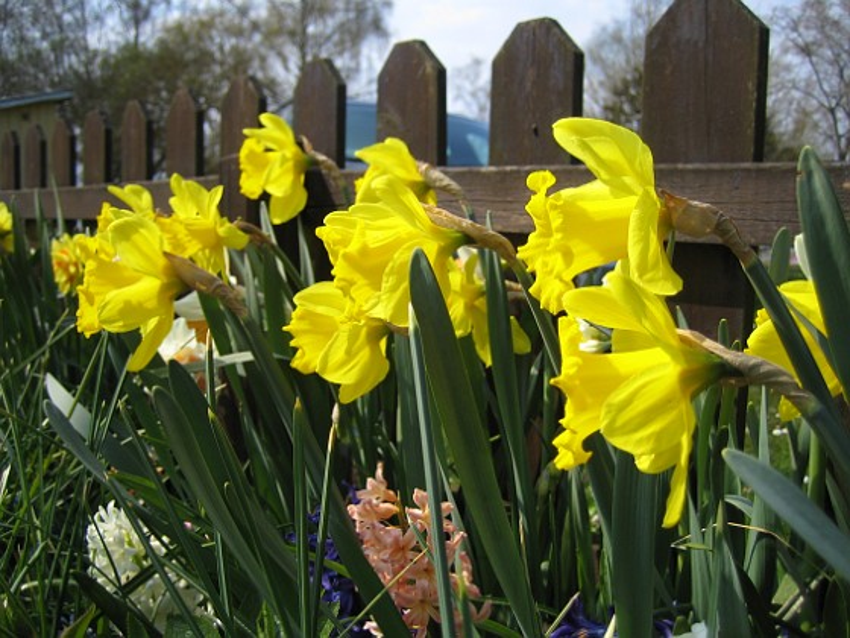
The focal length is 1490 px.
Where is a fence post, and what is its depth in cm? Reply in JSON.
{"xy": [231, 143], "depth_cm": 288.9}
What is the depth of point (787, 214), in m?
1.651
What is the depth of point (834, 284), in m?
0.899
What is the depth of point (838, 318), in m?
0.900
